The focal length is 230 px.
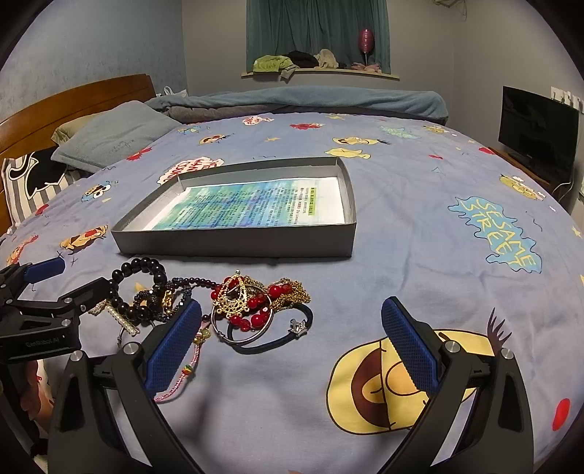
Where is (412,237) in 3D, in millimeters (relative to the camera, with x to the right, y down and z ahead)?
(130, -1, 212)

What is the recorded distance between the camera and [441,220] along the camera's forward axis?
0.23 meters

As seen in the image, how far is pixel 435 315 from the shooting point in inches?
5.41

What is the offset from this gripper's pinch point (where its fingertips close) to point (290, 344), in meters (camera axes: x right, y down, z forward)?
(0.000, 0.035, 0.012)

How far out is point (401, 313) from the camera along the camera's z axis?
0.09 m

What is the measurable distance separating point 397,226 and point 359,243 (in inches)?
2.27

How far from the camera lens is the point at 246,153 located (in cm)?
51.9

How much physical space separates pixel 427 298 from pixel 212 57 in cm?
270.3

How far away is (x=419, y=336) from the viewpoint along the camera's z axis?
0.07 meters

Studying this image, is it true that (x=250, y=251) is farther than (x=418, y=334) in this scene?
Yes

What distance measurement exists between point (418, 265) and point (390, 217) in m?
0.08

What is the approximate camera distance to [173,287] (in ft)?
0.61

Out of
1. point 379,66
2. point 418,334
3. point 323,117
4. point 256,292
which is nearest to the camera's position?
point 418,334

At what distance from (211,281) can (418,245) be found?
20.5 centimetres

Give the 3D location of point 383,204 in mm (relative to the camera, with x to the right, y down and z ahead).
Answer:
(122, -46, 272)

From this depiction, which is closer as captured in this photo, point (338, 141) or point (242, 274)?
point (242, 274)

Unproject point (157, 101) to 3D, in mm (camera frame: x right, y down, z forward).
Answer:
(-881, -923, 1097)

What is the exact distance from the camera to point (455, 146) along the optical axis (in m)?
0.54

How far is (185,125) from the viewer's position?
103.0 centimetres

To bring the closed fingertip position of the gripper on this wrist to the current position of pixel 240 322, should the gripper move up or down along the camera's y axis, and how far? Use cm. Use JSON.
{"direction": "down", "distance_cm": 2.5}

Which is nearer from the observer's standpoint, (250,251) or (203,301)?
(203,301)

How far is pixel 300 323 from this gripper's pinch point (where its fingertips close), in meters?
0.03

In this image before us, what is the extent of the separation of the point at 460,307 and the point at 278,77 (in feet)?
7.96

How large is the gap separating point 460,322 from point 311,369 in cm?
12.1

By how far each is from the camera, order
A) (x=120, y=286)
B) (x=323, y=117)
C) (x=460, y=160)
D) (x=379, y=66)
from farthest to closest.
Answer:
(x=379, y=66) > (x=323, y=117) > (x=460, y=160) > (x=120, y=286)

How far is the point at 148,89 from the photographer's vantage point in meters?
1.26

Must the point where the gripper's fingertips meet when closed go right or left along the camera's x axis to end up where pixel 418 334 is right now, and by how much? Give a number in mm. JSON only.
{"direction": "right", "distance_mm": 51}
